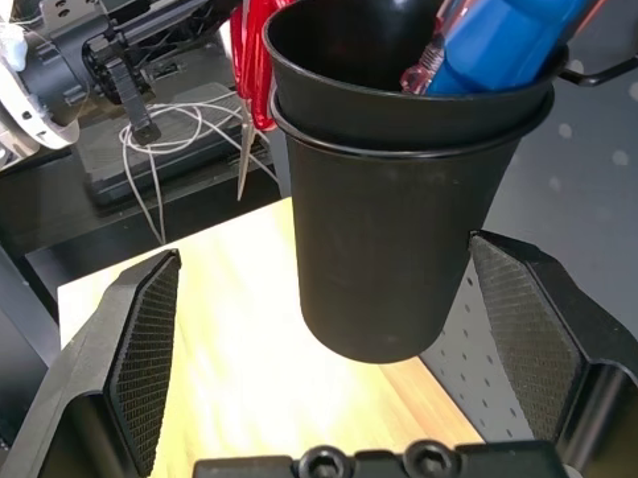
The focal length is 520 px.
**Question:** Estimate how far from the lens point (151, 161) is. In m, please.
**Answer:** Point (151, 161) sits about 0.813 m away.

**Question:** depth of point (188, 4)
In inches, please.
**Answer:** 10.5 in, roughly.

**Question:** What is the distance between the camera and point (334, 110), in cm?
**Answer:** Estimated at 12.4 cm.

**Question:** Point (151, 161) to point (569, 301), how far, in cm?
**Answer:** Just about 79.5 cm.

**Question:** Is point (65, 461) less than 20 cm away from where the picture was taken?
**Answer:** Yes

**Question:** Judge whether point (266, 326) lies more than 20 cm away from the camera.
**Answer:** Yes

